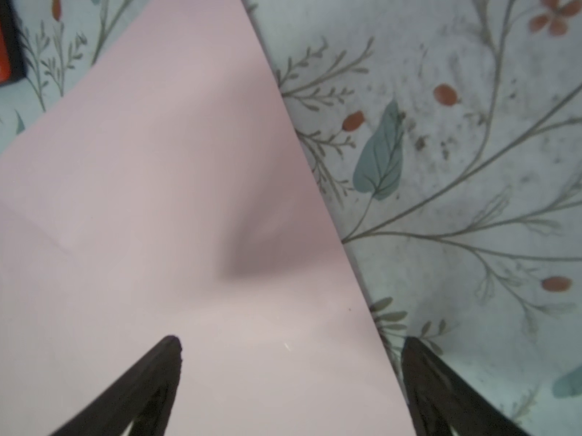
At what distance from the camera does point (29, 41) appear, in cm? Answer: Approx. 12.4 cm
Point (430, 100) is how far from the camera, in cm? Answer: Approx. 8.3 cm
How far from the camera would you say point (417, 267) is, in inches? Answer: Approx. 3.8 in
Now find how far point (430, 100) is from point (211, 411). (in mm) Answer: Approx. 179 mm
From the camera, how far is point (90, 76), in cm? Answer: Approx. 11.8 cm
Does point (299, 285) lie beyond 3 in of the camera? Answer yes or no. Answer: Yes
